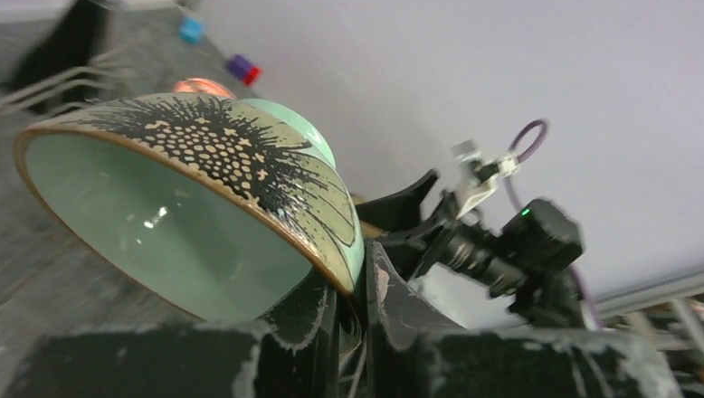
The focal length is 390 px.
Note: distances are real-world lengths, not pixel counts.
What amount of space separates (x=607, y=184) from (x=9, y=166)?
2.886ft

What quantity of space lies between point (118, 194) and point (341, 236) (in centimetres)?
10.1

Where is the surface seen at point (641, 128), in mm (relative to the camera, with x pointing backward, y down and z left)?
(-610, -112, -461)

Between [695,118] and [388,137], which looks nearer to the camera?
[695,118]

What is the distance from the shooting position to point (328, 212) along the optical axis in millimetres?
109

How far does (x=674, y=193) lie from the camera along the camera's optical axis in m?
0.63

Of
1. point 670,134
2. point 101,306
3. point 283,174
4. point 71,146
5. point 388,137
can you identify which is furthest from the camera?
point 388,137

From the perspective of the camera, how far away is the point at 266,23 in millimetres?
791

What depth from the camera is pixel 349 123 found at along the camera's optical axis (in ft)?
2.69

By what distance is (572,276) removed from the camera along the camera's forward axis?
17.47 inches

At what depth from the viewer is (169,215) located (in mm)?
170

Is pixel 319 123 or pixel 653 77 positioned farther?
pixel 319 123

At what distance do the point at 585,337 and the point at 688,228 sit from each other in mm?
829

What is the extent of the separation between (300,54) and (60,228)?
52.0 cm

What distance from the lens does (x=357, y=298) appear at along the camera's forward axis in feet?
0.29

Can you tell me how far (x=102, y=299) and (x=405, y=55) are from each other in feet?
1.97

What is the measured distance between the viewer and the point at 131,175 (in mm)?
154

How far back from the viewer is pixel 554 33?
0.60 m

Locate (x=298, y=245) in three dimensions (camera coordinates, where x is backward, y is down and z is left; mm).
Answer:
(-93, 11, 13)

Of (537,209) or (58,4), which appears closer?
(537,209)

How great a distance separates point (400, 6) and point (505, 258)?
1.573 ft

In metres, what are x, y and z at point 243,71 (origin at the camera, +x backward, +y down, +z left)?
(-0.798, -0.261, 0.220)

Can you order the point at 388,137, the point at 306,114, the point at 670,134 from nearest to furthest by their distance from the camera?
the point at 670,134 → the point at 388,137 → the point at 306,114
